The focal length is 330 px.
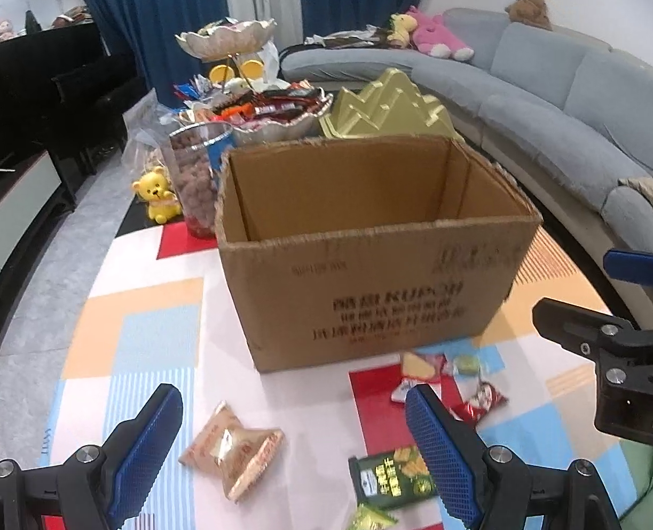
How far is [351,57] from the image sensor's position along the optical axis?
5.481 ft

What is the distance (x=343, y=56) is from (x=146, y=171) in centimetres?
169.4

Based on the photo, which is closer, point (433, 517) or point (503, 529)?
point (503, 529)

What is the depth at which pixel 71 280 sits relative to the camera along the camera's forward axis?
3.217 feet

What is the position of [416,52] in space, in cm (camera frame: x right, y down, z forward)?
(66.8, -152.4, 192.7)

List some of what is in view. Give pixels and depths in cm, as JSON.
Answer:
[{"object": "open cardboard box", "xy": [372, 268], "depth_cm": 20.9}, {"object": "dark green packet", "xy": [394, 476], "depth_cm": 20.6}, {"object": "tan double packet", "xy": [233, 446], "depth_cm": 20.0}, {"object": "small light-green candy", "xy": [363, 524], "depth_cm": 17.5}]

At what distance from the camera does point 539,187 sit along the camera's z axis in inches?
39.42

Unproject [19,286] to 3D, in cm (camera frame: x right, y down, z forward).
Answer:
(-128.8, 4.8, 93.4)

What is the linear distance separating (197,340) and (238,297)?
5.58 inches

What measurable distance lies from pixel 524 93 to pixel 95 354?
77.22 inches

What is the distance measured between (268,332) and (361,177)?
0.18 meters

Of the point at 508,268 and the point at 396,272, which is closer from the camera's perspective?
the point at 396,272

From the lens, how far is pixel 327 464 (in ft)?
0.74

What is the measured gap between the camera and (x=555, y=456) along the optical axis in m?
0.21

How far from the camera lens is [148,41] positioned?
5.911 ft

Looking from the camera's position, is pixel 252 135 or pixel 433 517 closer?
pixel 433 517

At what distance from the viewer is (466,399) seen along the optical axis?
26.3 cm

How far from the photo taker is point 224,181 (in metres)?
0.24
